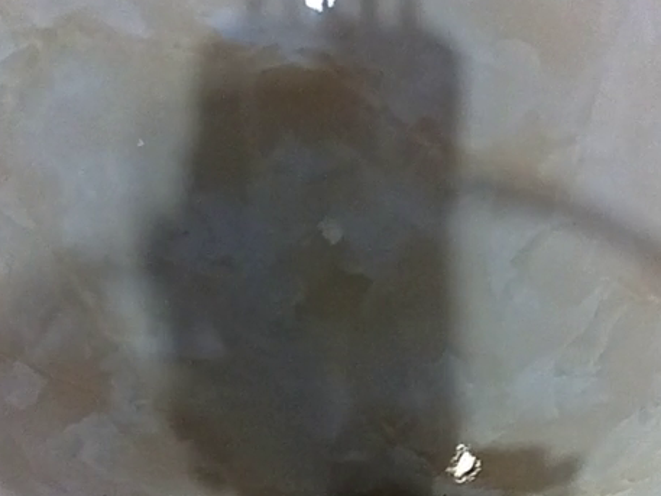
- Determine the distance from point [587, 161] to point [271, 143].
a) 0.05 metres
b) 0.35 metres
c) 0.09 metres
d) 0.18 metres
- a
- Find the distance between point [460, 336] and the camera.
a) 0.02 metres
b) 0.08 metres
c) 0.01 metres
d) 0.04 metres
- b
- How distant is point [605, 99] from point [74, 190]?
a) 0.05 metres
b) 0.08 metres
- b
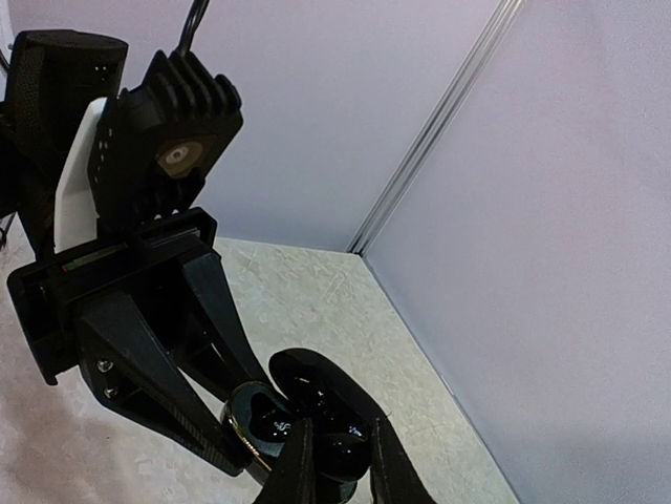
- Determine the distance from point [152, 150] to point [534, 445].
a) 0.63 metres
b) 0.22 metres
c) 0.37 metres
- a
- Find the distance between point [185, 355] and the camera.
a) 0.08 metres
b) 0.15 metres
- b
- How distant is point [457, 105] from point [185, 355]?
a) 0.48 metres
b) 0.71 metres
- b
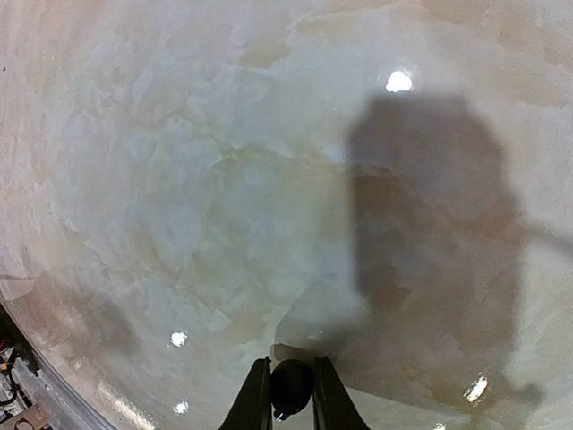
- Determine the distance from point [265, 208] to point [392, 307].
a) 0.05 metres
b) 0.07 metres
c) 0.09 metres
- a
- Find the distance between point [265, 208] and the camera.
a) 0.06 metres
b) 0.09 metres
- b
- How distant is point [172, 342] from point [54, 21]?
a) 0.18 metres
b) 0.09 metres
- a
